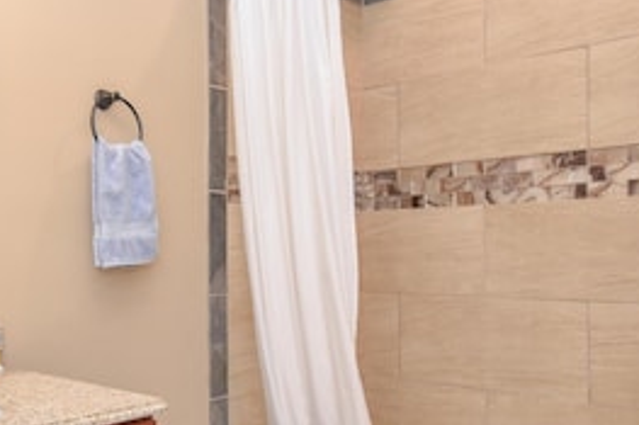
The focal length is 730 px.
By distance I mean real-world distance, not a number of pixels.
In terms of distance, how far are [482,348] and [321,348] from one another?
753 mm

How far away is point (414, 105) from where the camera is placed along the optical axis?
2754 millimetres

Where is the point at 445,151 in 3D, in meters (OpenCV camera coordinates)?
(0.41, -0.21, 2.68)

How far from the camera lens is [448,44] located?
269 cm

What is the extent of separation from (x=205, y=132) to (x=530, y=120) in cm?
105

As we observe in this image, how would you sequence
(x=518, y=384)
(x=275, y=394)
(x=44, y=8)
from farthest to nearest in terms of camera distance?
(x=518, y=384)
(x=275, y=394)
(x=44, y=8)

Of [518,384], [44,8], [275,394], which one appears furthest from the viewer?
[518,384]

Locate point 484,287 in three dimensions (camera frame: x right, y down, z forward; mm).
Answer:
(524, 251, 2595)

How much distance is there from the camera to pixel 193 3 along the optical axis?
7.19 feet

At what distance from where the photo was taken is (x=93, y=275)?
1.88 m

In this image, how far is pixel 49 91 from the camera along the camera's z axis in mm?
1762

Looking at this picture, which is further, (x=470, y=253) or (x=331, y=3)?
(x=470, y=253)

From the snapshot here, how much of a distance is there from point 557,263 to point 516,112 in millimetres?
499

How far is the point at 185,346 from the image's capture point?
215 cm

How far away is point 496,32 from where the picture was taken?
2585mm

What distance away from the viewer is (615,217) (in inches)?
93.2

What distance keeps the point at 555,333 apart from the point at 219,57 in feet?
4.46

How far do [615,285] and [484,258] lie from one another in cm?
39

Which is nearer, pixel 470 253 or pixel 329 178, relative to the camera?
pixel 329 178

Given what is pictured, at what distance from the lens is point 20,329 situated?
1679mm

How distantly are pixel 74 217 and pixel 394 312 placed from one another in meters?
1.36

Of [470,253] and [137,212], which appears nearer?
[137,212]

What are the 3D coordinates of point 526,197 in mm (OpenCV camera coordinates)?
(634, -48, 2522)
